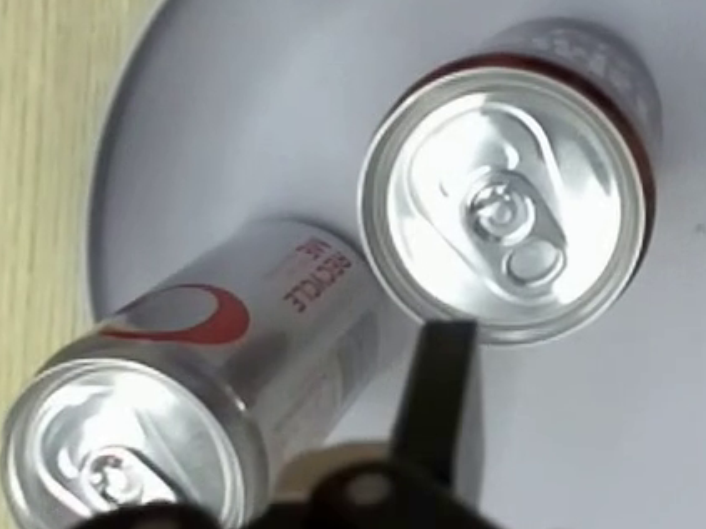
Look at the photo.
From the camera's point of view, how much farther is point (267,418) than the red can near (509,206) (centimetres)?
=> 5.4 centimeters
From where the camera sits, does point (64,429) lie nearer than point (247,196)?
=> Yes
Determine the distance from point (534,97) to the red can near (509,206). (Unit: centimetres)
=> 2.1 centimeters
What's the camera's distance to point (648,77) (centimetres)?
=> 30.8 centimeters
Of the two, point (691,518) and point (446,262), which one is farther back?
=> Point (691,518)
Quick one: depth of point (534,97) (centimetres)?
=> 22.5 centimeters
